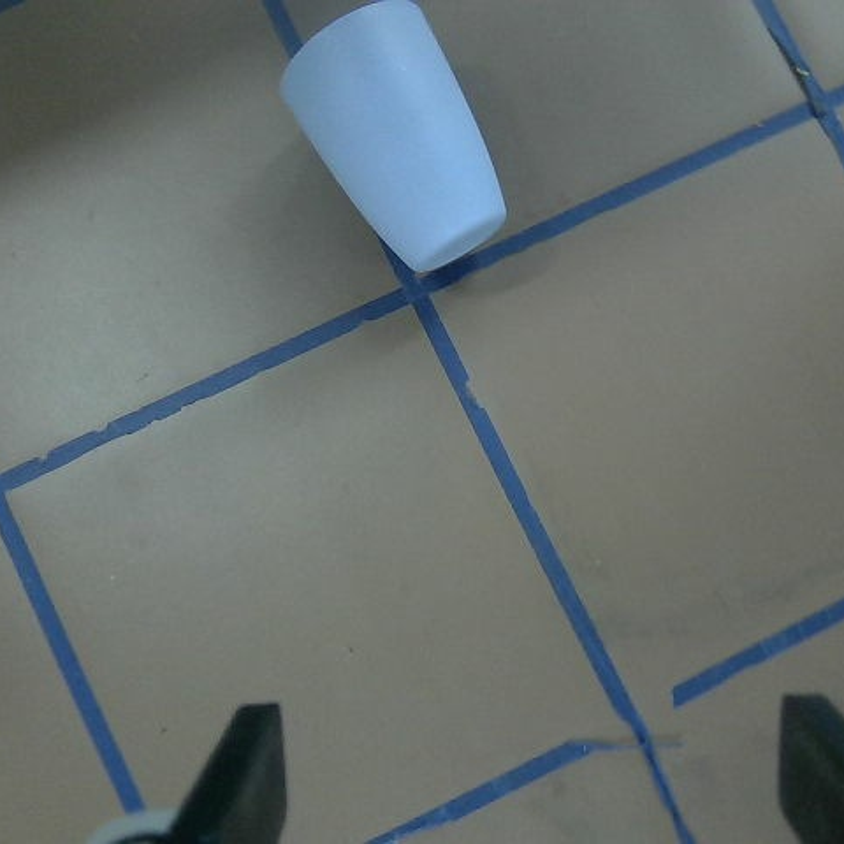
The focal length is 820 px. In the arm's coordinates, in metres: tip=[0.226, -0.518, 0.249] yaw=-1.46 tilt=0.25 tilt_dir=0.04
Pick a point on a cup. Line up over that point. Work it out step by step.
Cup: pixel (370, 88)
Where the gripper would land: (484, 607)
Offset right in the picture: about -0.048 m
Offset up in the picture: about 0.233 m
Picture right, in the arm's axes = (cos(yaw), sin(yaw)) = (cos(-1.46), sin(-1.46)) = (0.111, -0.994)
Picture up, in the arm's axes = (-sin(yaw), cos(yaw)) = (0.994, 0.111)
Move = offset right * picture right + offset up * picture up = -0.048 * (0.111, -0.994) + 0.233 * (0.994, 0.111) = (0.226, 0.074) m
Target = tip + move = (0.226, -0.518) + (0.226, 0.074) = (0.452, -0.444) m
Length of the move = sqrt(0.226^2 + 0.074^2) = 0.238 m
Already lined up (within 0.02 m)? 0.238 >= 0.02, so no
